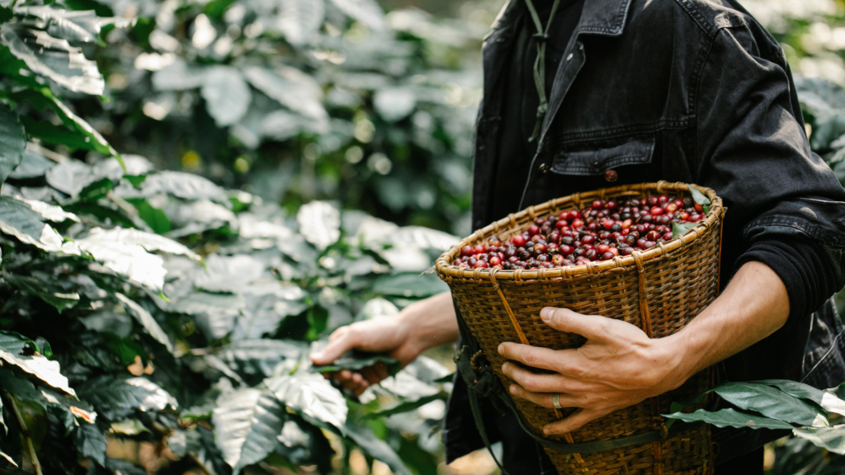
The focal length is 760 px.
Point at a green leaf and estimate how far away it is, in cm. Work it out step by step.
Location: (730, 419)
Opposite edges: (661, 414), (795, 428)
Size in the image = √((795 - 661)² + (428 - 414)²) = 135 px
Actual size ≈ 13.2 cm
Depth = focal length · actual size / size in the image = 760 · 13.2 / 135 = 74.3 cm
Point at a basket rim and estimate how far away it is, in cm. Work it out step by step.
Location: (589, 266)
Opposite edges: (434, 266), (726, 208)
Size in the image = √((726 - 434)² + (266 - 208)²) = 298 px
Actual size ≈ 29.6 cm
Depth = focal length · actual size / size in the image = 760 · 29.6 / 298 = 75.5 cm
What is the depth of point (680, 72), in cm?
82.1
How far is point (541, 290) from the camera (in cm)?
75.1
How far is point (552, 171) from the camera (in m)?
0.96
